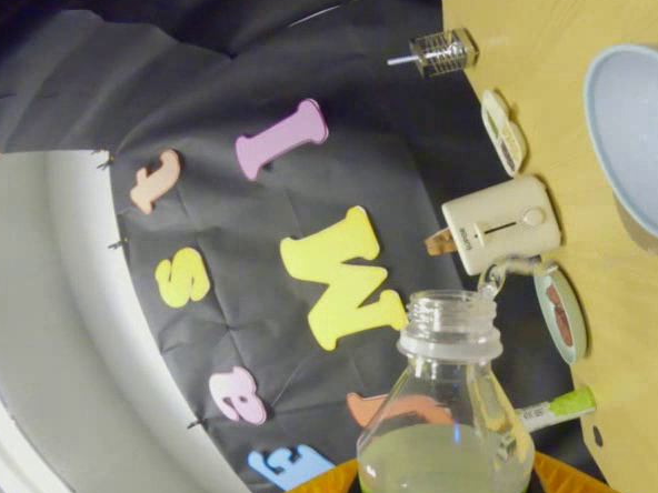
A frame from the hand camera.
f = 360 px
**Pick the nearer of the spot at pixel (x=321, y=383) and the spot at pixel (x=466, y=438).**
The spot at pixel (x=466, y=438)

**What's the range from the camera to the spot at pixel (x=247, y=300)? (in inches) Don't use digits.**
Forty-two inches

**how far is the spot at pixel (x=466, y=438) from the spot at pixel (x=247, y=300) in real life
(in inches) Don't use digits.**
Forty-one inches

